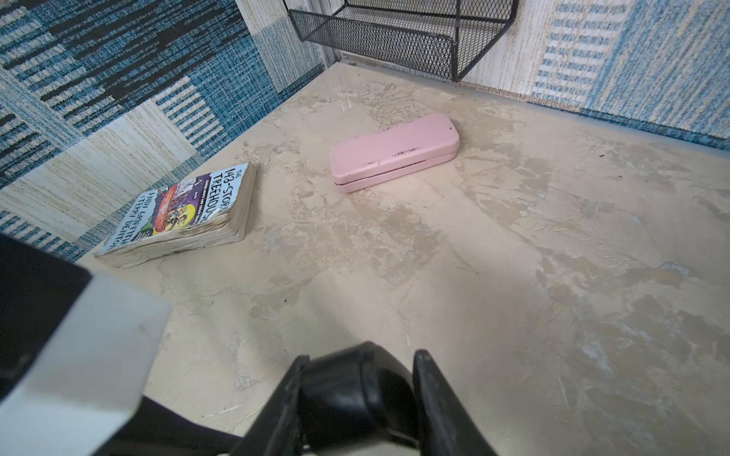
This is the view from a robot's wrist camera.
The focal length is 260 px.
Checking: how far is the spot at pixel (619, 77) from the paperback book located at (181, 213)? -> 57.4 centimetres
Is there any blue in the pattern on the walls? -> Yes, there is blue.
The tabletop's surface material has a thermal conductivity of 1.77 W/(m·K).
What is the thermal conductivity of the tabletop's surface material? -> Its thermal conductivity is 1.77 W/(m·K).
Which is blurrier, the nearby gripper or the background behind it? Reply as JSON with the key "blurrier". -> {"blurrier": "gripper"}
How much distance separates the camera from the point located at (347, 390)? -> 7.4 centimetres
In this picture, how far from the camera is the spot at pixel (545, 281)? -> 22.8 centimetres
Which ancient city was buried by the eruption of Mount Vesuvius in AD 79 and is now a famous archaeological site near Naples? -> The city was Pompeii.
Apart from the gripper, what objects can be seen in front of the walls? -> There is a thick book, a pink oblong case and a black wire mesh tray.
